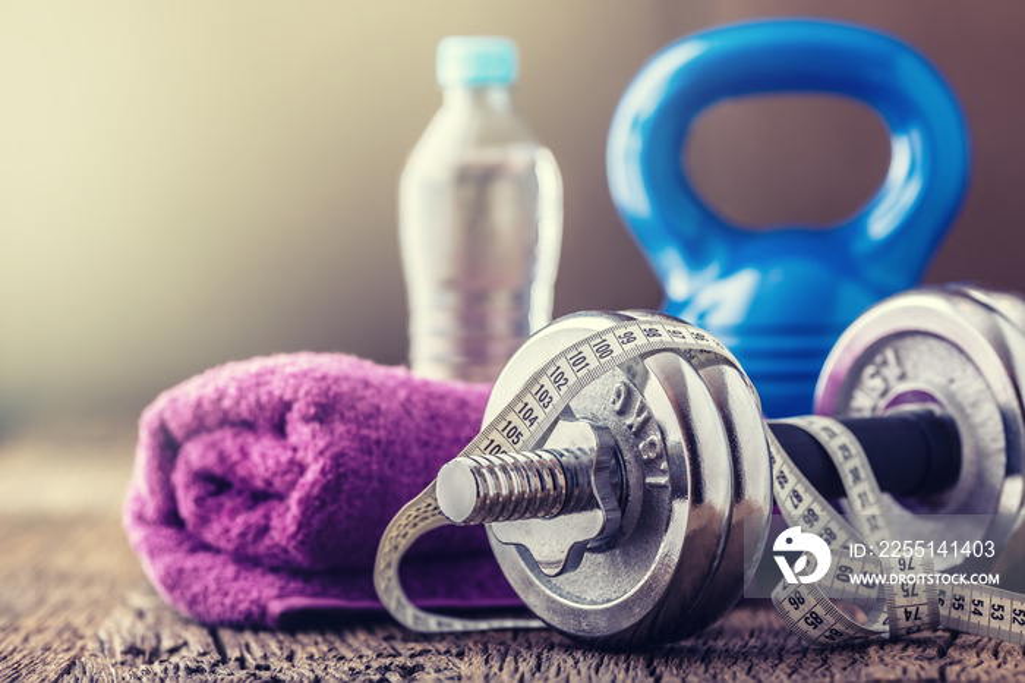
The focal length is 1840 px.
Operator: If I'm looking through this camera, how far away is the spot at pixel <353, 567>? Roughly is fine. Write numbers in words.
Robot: sixty-six centimetres
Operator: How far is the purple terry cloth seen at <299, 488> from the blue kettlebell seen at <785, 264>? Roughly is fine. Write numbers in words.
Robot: twenty-six centimetres
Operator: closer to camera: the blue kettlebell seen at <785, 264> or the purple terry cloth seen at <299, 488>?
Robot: the purple terry cloth
